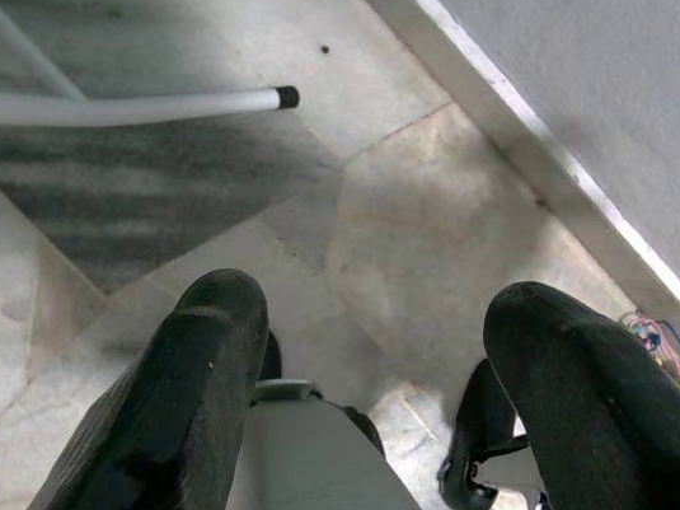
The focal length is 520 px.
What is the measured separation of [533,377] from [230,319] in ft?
0.163

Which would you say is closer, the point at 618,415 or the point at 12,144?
the point at 618,415

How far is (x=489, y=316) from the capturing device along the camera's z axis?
103 millimetres

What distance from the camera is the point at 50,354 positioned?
1.916ft

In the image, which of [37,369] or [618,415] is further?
[37,369]

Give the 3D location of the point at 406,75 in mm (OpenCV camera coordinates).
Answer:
(86, -234, 674)

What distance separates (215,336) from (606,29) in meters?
0.484

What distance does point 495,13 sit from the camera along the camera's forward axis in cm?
52.1

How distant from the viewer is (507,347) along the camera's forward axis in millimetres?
95

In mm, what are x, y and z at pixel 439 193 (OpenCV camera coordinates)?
(128, -79, 668)

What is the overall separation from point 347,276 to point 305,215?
92mm

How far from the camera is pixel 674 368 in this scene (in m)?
0.666

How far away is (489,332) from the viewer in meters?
0.103

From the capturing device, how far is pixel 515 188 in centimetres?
68.4

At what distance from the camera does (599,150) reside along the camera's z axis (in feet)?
1.801

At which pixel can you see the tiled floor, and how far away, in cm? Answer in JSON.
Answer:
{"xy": [412, 206], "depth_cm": 66.2}

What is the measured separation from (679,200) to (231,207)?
0.484 meters

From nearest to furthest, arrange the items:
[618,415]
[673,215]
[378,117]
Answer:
[618,415], [673,215], [378,117]
